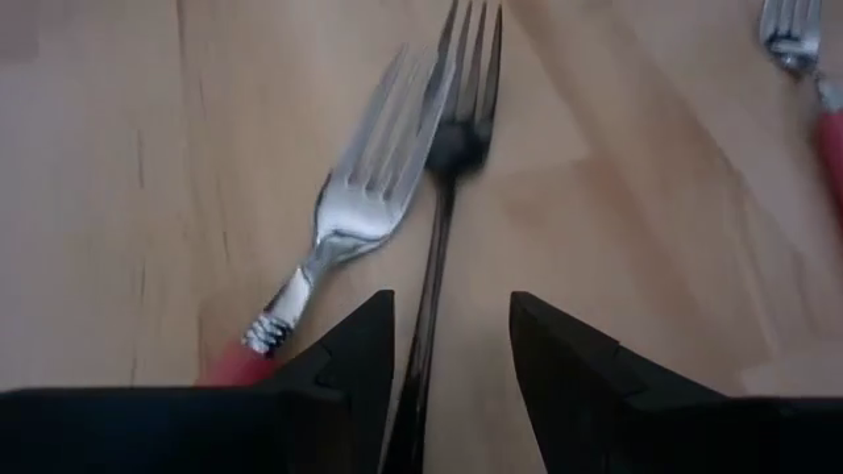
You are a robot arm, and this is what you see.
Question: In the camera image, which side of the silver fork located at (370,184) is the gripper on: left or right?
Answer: right

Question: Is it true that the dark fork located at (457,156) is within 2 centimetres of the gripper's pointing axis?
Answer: no

